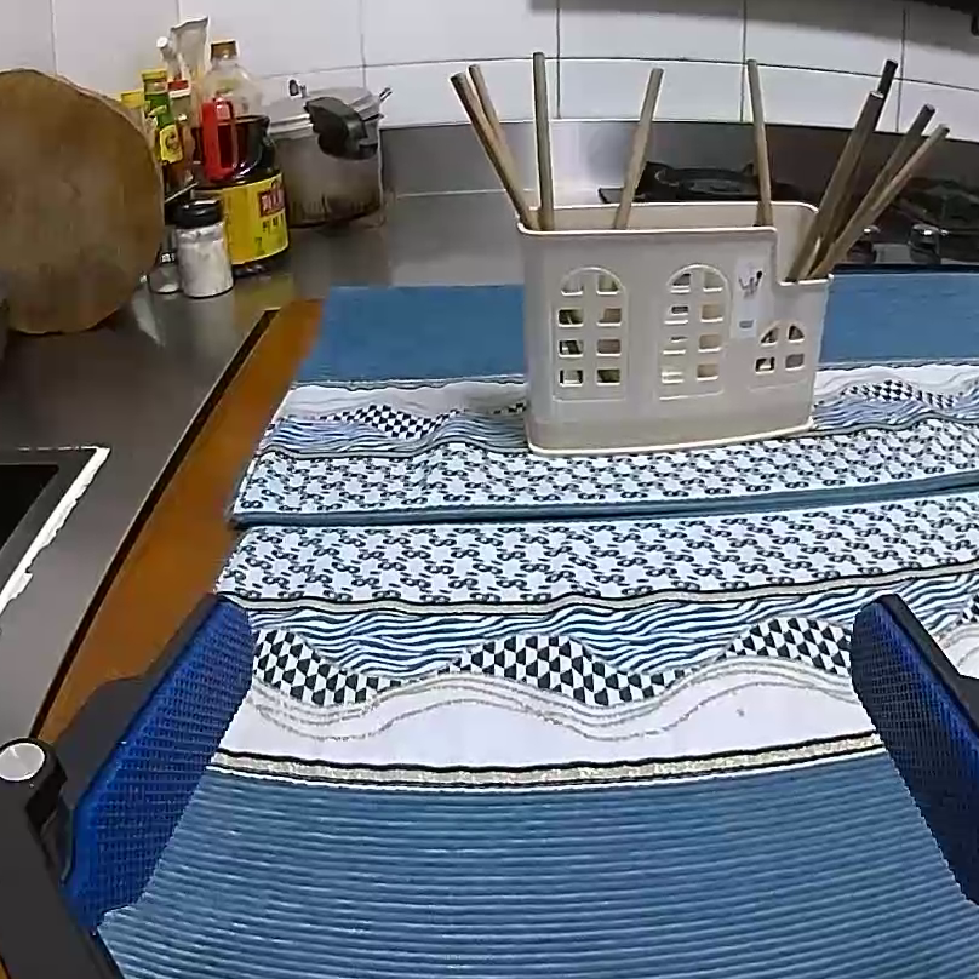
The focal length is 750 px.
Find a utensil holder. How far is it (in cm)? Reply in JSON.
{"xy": [667, 332], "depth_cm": 43.5}
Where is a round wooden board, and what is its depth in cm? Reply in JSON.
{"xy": [28, 178], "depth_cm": 63.4}
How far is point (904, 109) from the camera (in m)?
1.26
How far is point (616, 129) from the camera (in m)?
1.22
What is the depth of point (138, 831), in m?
0.07
